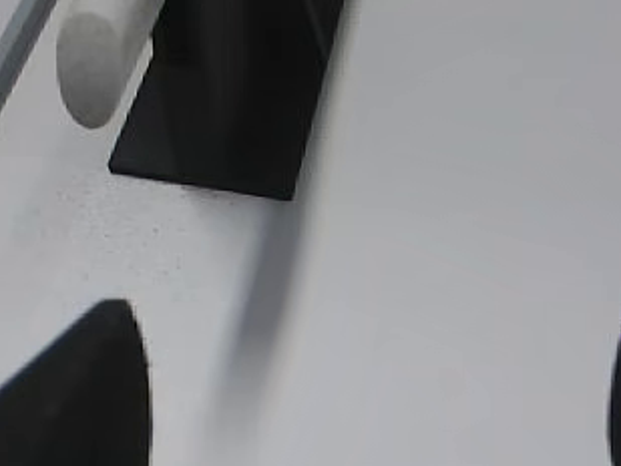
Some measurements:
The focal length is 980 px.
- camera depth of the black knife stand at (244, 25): 0.40 m
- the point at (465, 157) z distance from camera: 0.42 m
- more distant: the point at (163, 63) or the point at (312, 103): the point at (312, 103)
